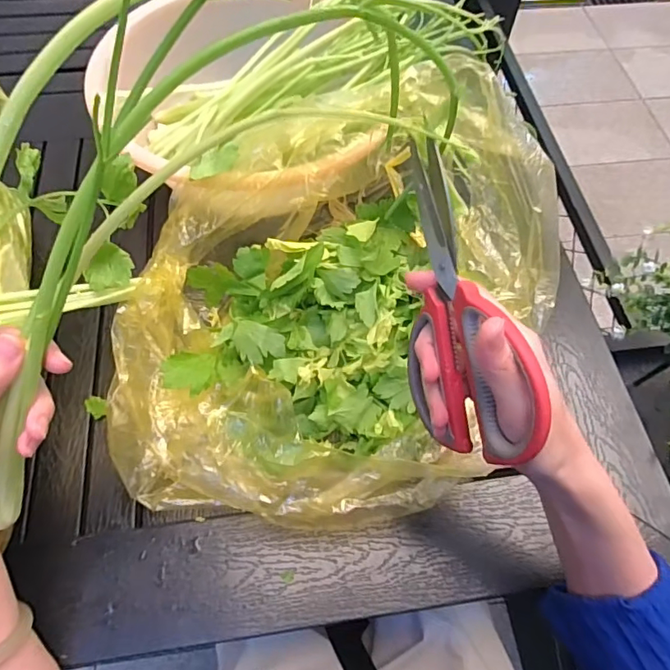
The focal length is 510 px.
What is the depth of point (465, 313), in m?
0.26
